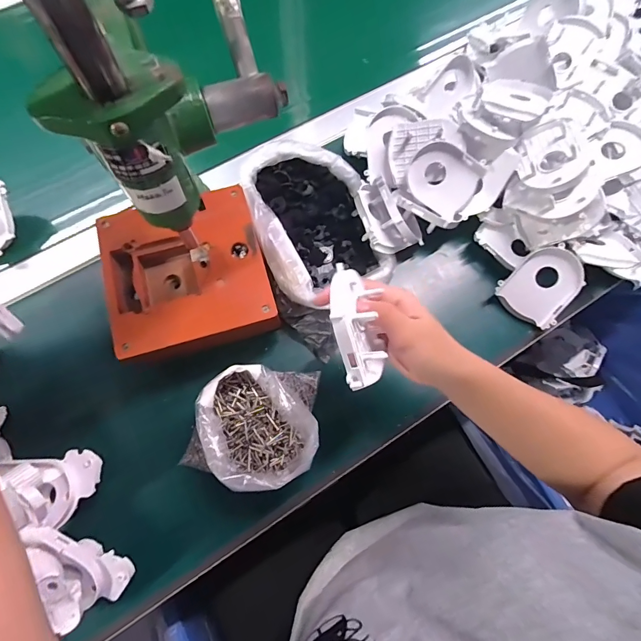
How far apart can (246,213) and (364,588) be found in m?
0.361

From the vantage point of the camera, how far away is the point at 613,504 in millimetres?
305

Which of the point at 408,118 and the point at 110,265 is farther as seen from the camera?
the point at 408,118

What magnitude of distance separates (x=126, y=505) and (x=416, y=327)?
32.0 cm

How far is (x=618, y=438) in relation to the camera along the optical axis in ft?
1.112

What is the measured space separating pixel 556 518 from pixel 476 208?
0.313m

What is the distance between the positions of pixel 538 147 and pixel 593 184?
0.223 feet

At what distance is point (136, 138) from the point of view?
0.203 metres

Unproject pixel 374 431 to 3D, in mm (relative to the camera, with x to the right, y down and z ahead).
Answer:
(58, 119, 417)

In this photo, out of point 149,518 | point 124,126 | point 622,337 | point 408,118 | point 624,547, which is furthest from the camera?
point 622,337

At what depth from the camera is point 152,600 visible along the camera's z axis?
0.356 meters

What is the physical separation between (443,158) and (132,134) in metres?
0.330

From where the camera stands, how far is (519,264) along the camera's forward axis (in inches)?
17.06

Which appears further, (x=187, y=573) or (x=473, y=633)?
(x=187, y=573)

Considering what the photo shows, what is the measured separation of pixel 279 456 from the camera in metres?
0.356

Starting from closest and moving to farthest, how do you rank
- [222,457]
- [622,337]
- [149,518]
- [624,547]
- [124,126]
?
[124,126] → [624,547] → [222,457] → [149,518] → [622,337]

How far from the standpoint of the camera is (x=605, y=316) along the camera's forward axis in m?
0.753

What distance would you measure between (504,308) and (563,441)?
0.510 ft

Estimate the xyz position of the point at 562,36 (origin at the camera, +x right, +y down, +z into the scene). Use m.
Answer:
(0.302, -0.355, 0.487)

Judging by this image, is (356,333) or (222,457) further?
(222,457)

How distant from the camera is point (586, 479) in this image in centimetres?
34.3

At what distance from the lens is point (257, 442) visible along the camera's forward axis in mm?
359

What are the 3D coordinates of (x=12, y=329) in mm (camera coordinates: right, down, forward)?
(-281, 9, 356)
